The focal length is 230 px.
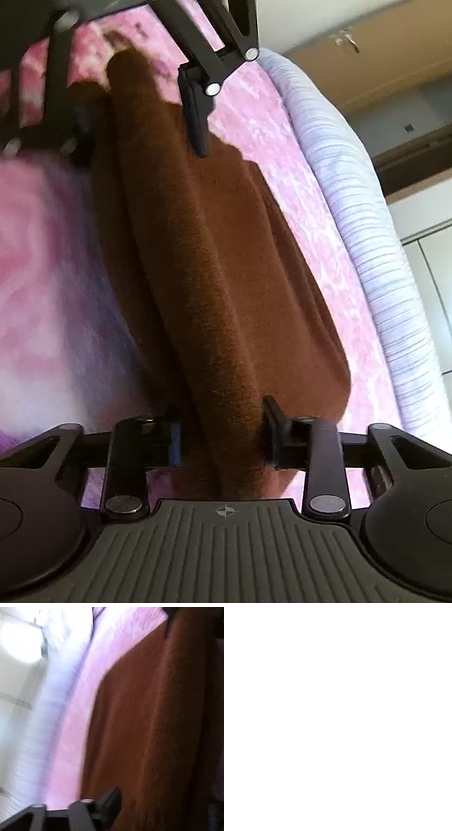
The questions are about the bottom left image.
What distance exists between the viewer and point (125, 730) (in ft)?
0.736

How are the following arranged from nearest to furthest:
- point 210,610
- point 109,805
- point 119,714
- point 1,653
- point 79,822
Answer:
point 79,822 → point 109,805 → point 210,610 → point 119,714 → point 1,653

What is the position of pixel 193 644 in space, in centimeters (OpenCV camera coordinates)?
(5.1, -5.0, 13.5)

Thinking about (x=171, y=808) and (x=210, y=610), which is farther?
(x=210, y=610)

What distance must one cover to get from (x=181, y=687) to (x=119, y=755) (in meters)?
0.113

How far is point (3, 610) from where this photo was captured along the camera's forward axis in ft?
6.195

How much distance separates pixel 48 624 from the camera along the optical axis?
1242 millimetres

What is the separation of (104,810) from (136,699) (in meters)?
0.144

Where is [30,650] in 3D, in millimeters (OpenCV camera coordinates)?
(-789, -644, 1964)

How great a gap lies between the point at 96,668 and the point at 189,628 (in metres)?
0.517

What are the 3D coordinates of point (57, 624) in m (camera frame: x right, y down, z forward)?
(-0.308, -0.498, 1.113)

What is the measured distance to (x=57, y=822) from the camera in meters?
0.091

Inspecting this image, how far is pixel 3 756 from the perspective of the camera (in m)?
1.754

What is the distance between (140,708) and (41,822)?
0.504 ft

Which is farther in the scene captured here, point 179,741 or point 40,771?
point 40,771

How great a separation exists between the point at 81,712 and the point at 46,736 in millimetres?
232

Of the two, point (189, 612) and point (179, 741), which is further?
point (189, 612)

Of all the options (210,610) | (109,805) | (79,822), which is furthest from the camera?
(210,610)

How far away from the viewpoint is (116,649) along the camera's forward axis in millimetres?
533

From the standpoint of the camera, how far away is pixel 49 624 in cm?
123.1

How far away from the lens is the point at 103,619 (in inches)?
36.05

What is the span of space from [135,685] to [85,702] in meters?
0.386

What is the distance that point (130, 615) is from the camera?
536 millimetres
